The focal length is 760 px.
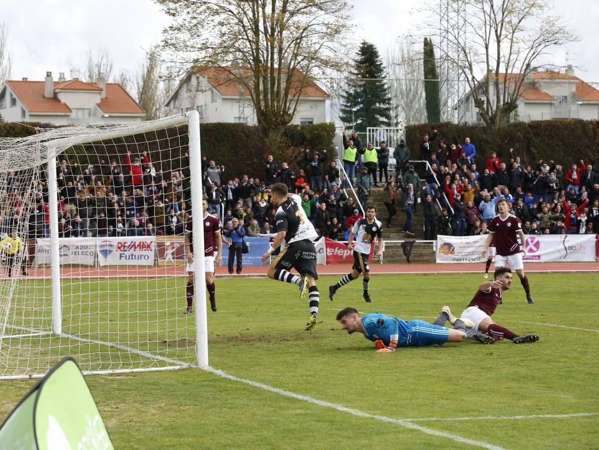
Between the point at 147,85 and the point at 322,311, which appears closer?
the point at 322,311

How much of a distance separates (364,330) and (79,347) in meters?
3.95

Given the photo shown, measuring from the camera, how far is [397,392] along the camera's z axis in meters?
7.17

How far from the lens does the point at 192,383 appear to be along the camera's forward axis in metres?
7.81

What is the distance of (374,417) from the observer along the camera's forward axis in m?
6.23

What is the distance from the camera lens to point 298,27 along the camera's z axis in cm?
3678

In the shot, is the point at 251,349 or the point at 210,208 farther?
the point at 210,208

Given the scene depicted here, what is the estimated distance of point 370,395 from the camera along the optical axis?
23.2ft

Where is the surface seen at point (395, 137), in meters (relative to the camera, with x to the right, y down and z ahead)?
(5.04, -4.57, 39.99)

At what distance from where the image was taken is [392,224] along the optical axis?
108 feet

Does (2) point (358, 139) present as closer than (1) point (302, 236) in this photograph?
No

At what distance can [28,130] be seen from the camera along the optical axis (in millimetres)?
34931

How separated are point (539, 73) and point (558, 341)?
37513 mm

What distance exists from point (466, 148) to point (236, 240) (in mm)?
13407

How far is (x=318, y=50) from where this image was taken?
121 ft

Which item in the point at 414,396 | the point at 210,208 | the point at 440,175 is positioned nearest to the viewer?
the point at 414,396

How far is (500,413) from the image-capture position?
6.33 m

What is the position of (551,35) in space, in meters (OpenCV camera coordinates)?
(13.58, -10.19, 41.07)

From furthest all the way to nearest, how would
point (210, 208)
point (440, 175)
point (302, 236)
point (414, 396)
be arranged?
point (440, 175) > point (210, 208) > point (302, 236) > point (414, 396)

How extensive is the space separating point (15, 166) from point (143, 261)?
12.3 m

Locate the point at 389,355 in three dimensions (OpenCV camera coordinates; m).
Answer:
(1.09, 1.59, 9.29)

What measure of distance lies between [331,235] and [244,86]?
37.0ft

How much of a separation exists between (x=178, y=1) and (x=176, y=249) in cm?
1862
